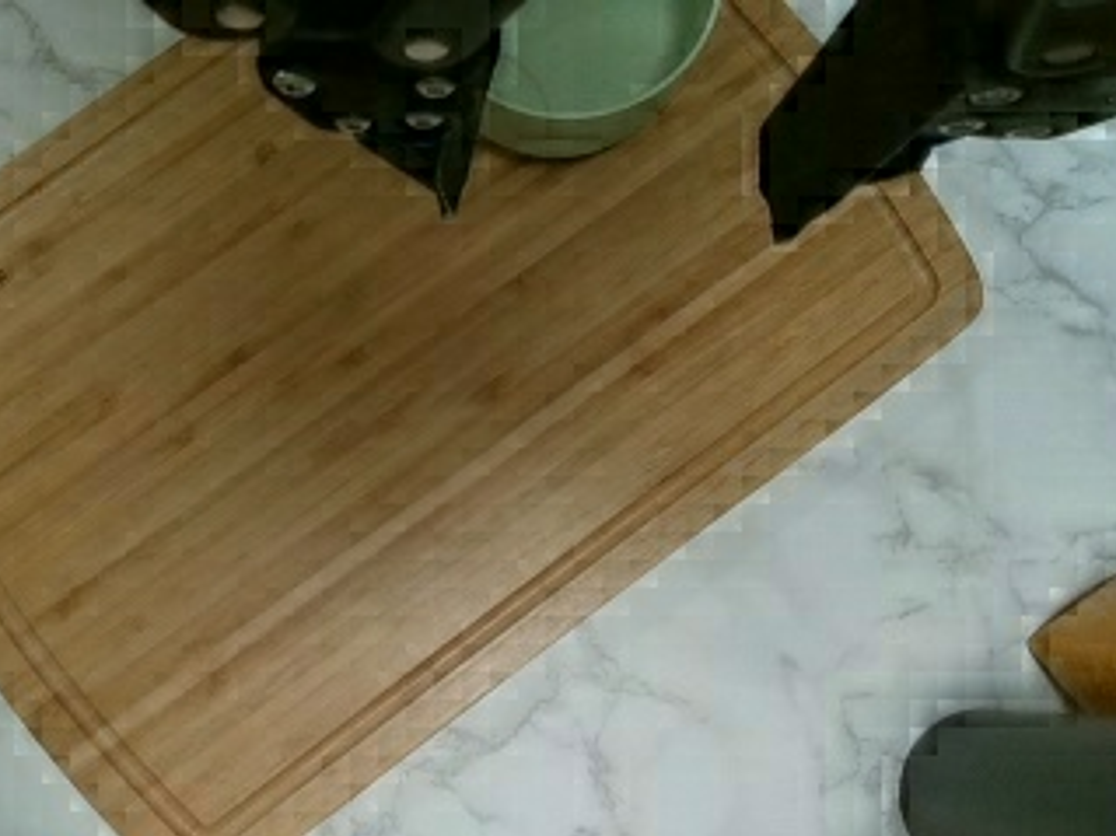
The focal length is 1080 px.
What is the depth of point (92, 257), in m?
0.45
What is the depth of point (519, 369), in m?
0.44
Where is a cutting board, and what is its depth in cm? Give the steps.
Pixel: (351, 473)
Edge pixels: (167, 52), (590, 606)
Size in the image = sqrt((590 - 167)**2 + (606 - 52)**2) = 697 px
True size ~ 29.3 cm
Depth = focal length * true size / size in the image = 1080 * 29.3 / 697 = 45.4 cm
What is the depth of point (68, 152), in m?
0.46
